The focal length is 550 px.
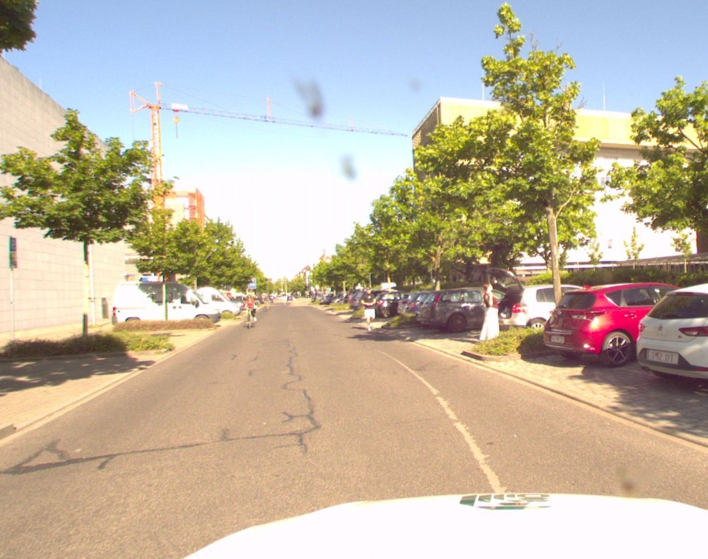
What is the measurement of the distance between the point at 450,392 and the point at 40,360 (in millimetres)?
13585

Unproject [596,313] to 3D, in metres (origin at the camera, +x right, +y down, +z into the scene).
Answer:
(4.30, 0.60, 9.08)

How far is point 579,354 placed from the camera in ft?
30.2

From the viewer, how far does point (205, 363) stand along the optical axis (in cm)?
1525

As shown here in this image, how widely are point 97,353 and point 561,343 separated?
14329 mm

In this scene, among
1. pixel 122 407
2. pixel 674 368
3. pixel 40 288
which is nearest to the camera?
pixel 674 368

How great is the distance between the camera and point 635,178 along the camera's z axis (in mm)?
18983

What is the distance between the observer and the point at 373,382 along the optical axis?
9737 mm

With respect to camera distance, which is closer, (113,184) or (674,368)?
(674,368)

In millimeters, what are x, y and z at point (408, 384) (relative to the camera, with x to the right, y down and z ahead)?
(951, 1723, 9180)

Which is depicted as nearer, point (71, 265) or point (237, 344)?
point (237, 344)

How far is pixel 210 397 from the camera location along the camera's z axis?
9563mm

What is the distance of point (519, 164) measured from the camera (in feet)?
39.8

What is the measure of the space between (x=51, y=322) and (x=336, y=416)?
4019 centimetres

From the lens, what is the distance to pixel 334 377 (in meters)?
10.8

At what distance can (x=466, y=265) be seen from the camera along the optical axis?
4643 centimetres

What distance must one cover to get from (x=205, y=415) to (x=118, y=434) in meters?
1.05

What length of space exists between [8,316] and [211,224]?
1752cm

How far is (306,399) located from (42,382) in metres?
7.60

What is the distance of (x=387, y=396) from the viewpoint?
8367mm

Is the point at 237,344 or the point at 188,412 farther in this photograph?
the point at 237,344

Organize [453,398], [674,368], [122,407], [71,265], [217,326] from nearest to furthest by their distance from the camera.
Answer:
[674,368] → [453,398] → [122,407] → [217,326] → [71,265]

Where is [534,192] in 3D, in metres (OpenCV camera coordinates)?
(4.09, -1.96, 11.88)
